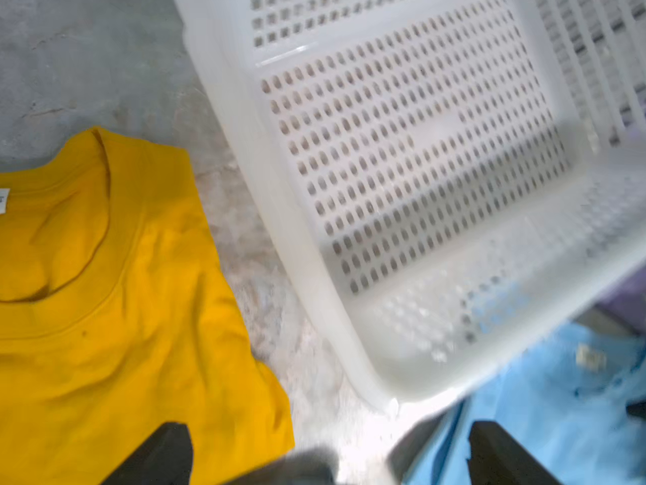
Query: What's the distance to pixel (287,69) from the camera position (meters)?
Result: 0.252 meters
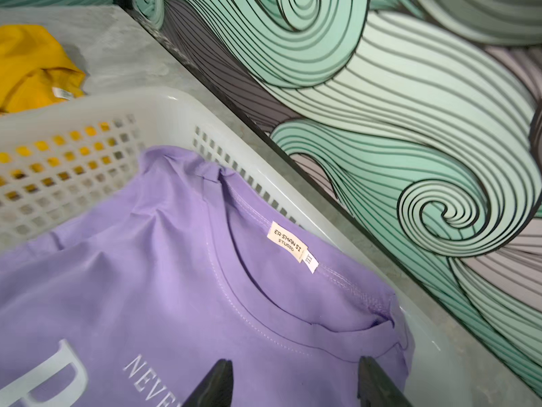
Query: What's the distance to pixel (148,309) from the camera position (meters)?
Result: 0.196 meters
